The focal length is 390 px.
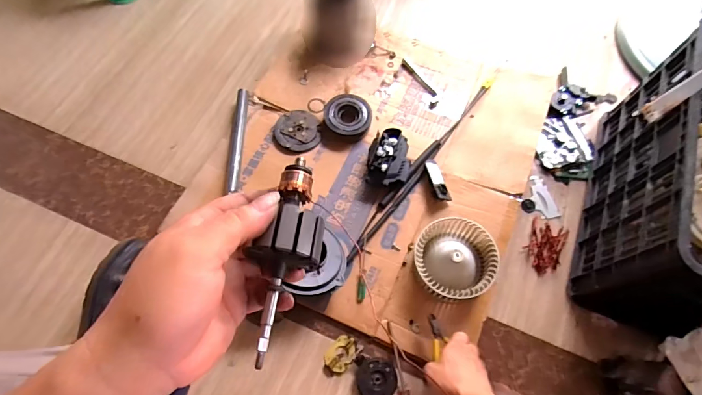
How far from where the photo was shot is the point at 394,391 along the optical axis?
67.2cm

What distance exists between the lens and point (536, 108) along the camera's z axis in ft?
2.86

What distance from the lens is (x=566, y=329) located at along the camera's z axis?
742 millimetres

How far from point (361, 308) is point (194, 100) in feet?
1.99

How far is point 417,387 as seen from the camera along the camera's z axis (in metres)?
0.67

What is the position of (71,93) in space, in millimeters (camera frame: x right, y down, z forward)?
(-675, -251, 951)

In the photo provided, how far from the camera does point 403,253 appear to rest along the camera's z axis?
2.500 ft

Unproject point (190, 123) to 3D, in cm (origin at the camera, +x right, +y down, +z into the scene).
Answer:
(-36.3, -16.7, 89.1)

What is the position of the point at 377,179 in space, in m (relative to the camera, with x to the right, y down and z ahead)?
(0.054, -0.036, 0.791)

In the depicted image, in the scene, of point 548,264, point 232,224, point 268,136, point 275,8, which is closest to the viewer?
point 232,224

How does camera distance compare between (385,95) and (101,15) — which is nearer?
(385,95)

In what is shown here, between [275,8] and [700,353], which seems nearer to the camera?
[700,353]

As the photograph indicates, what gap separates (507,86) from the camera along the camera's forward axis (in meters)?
0.91

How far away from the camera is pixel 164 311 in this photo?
0.622 feet

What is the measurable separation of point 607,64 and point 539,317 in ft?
2.31

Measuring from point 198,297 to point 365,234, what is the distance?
0.58 metres

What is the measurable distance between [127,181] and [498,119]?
0.81 m

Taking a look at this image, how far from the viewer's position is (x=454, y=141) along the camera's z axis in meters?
0.87

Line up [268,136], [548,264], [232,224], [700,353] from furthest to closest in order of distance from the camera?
1. [268,136]
2. [548,264]
3. [700,353]
4. [232,224]

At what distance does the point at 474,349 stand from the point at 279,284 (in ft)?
1.58

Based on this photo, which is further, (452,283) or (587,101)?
(587,101)

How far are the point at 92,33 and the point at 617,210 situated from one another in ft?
4.21

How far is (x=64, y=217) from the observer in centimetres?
79.8
